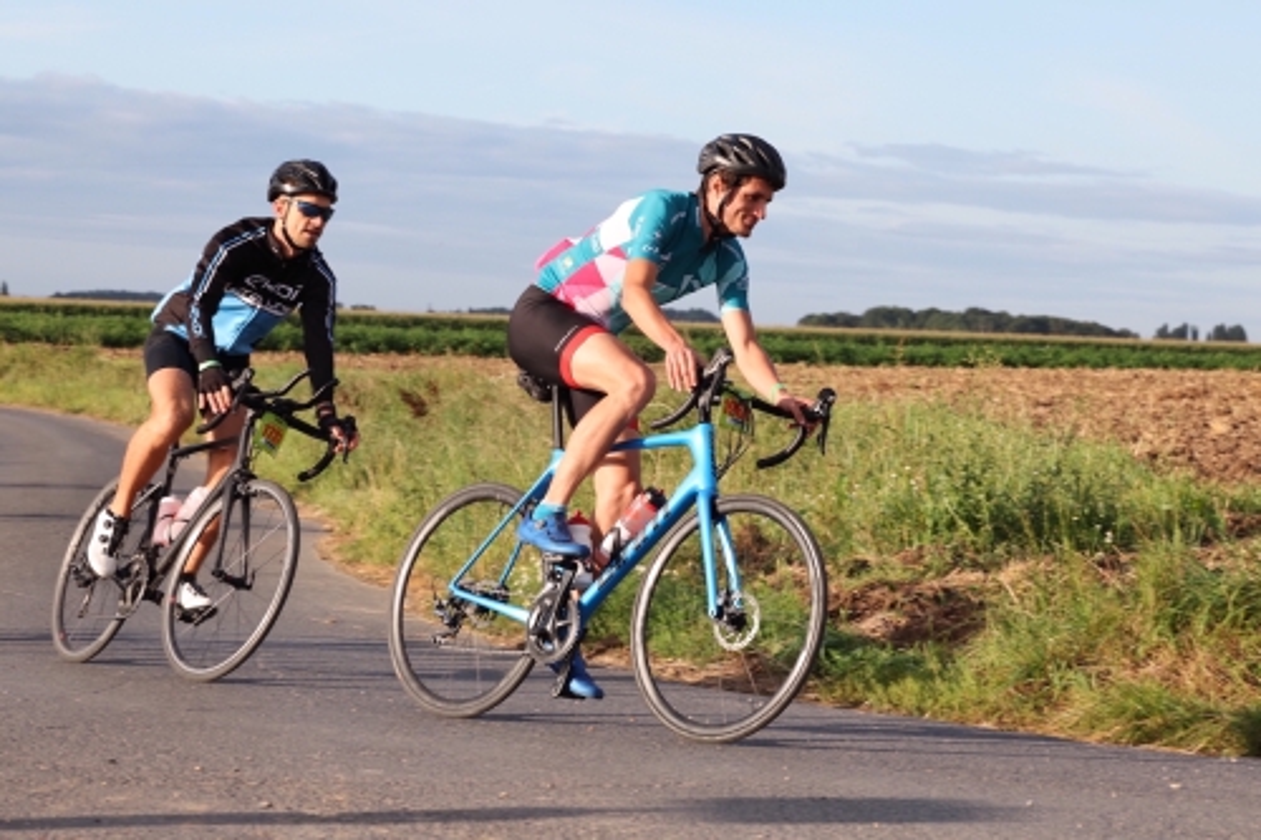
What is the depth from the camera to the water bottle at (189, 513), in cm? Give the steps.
Opposite edges: (205, 486), (169, 536)
Real size across the view ≈ 25.6 cm
Size in the image = √((205 − 169)² + (536 − 486)²) = 62 px
Focal length ≈ 2040 px
Distance from the camera = focal length × real size / size in the image = 2040 × 25.6 / 62 = 842.3 cm
